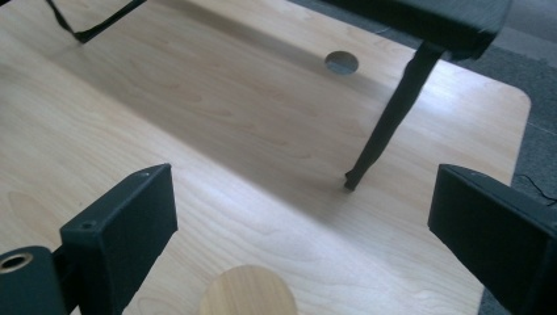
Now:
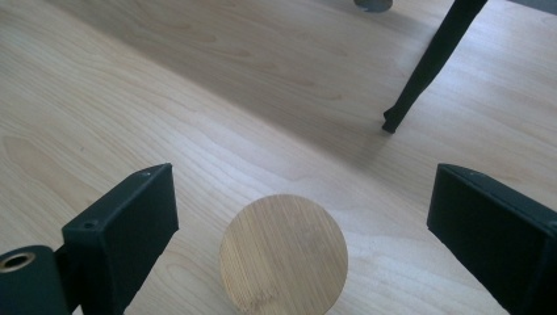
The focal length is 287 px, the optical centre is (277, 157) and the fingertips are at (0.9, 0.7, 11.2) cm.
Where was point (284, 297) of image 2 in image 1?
out of view
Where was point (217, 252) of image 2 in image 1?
[197, 301]
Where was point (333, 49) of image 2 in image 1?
[304, 109]
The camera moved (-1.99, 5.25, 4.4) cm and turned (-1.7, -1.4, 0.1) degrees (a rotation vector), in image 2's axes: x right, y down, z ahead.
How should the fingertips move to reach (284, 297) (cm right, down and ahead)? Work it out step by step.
In image 1: out of view, so can't triangulate
Depth by eye ≈ 14.8 cm
Right of the camera = (x − centre x) × depth / focal length = (284 − 277) × 14.8 / 287 = 0.4 cm
Down from the camera = (y − centre y) × depth / focal length = (297 − 157) × 14.8 / 287 = 7.2 cm
Offset = (right, down, depth) − fingertips = (0.4, 7.2, 14.8) − (0.9, 0.7, 11.2) = (-0.5, 6.5, 3.6) cm
Is that point where the fingertips would close? no
